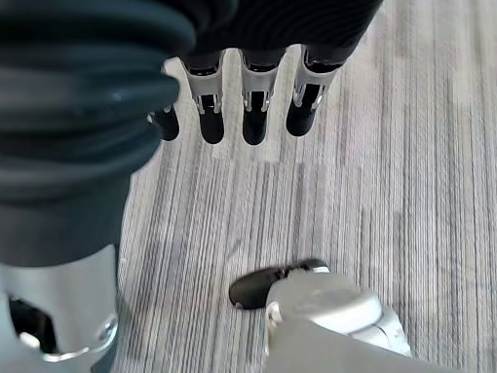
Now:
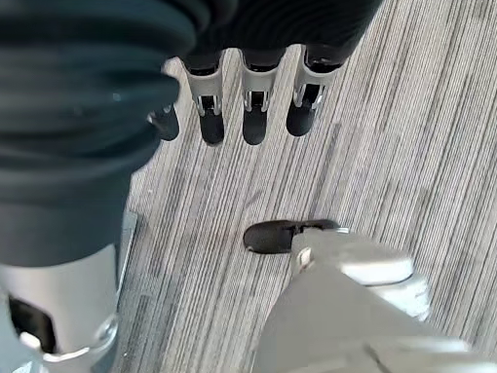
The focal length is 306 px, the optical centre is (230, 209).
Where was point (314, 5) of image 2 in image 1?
on the gripper
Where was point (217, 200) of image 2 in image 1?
[196, 257]
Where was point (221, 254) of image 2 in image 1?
[208, 318]
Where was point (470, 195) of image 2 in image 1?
[441, 212]
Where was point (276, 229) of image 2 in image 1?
[262, 278]
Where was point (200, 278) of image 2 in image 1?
[187, 351]
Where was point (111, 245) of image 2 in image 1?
on the gripper
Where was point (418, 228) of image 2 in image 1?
[402, 254]
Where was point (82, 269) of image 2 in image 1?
on the gripper
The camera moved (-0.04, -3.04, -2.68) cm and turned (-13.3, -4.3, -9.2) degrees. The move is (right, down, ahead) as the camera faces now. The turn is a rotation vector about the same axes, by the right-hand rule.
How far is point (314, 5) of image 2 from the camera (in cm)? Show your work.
Match in image 1: it moves with the camera, so can't triangulate
Depth by eye ~ 7.1 cm
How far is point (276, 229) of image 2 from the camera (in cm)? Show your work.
Match in image 1: (262, 278)
Lens distortion: small
With the camera's turn undone = (262, 278) rotated by (13.3, 4.3, 9.2) degrees = (279, 212)
Parallax in y = 212 - 229 = -17 px
Pixels from centre = 212 - 209 = 3 px
Depth = (focal length * move down - pixels from centre * move ahead) / parallax = (306 * (-3.04) - 3 * (-2.68)) / (-17) = (-930.24 - (-8.04)) / (-17) = -922.2 / (-17) = 54.2 cm
